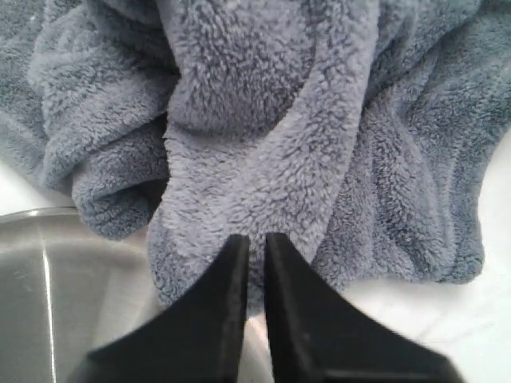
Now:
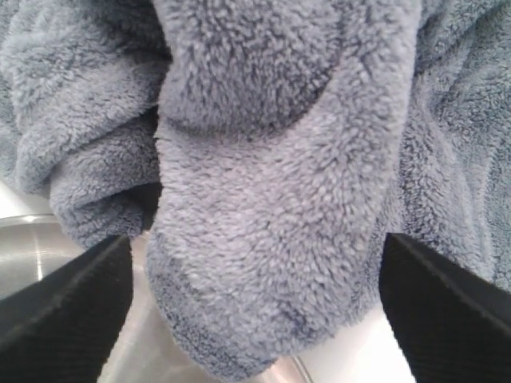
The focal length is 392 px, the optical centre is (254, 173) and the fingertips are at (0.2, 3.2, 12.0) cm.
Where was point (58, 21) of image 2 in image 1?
[80, 43]
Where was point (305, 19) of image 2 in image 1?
[285, 46]
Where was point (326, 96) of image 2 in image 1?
[297, 100]
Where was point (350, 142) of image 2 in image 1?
[312, 135]
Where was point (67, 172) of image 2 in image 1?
[88, 169]
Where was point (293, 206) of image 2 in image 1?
[263, 185]
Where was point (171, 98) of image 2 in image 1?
[178, 106]
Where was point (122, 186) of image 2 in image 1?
[134, 181]
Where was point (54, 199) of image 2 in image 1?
[76, 192]
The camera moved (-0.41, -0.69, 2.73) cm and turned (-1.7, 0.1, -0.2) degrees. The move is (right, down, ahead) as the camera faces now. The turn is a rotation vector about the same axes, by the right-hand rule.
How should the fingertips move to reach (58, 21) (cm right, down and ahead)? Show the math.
In image 1: (80, 43)
Lens distortion: small
Corrected for the turn = (80, 43) rotated by (1.7, -0.1, 0.2) degrees = (78, 29)
Disparity in x = 78 - 58 = 20 px
Pixels from centre = 78 - 254 = -176 px
Depth = (focal length * move right - pixels from centre * move ahead) / disparity = (392 * (-0.41) - (-176) * 2.73) / 20 = (-160.72 - (-480.48)) / 20 = 319.76 / 20 = 16.0 cm
Right of the camera: about -7.8 cm
Down from the camera: about -6.1 cm
Offset = (right, down, depth) - fingertips = (-7.8, -6.1, 16.0) - (0.2, 3.2, 12.0) = (-8.0, -9.3, 4.0) cm
Between the fingers? no
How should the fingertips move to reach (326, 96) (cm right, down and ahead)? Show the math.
In image 1: (297, 100)
Lens distortion: small
Corrected for the turn = (297, 100) rotated by (1.7, -0.1, 0.2) degrees = (297, 88)
Disparity in x = 297 - 326 = -29 px
Pixels from centre = 297 - 254 = 43 px
Depth = (focal length * move right - pixels from centre * move ahead) / disparity = (392 * (-0.41) - 43 * 2.73) / (-29) = (-160.72 - 117.39) / (-29) = -278.11 / (-29) = 9.6 cm
Right of the camera = (x - centre x) * depth / focal length = (326 - 254) * 9.6 / 392 = 1.8 cm
Down from the camera = (y - centre y) * depth / focal length = (96 - 173) * 9.6 / 392 = -1.9 cm
Offset = (right, down, depth) - fingertips = (1.8, -1.9, 9.6) - (0.2, 3.2, 12.0) = (1.6, -5.1, -2.4) cm
Between the fingers? no
